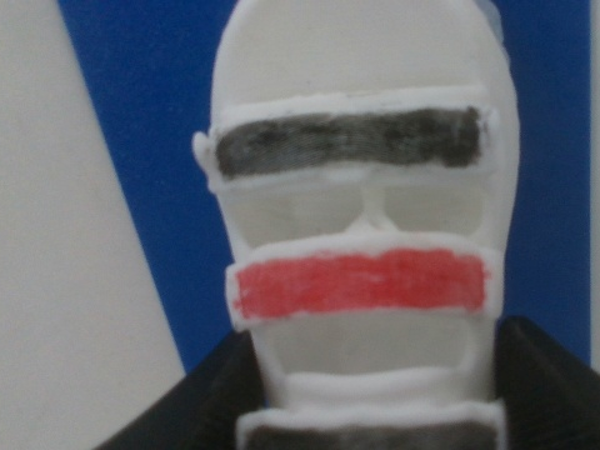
1. Looking at the frame, which way is the red strap near (359,284) from the dark strap near (350,144), up or down?
down
2. Which direction on screen, down or up, brings the shoe to the dark strap near (350,144)?
up
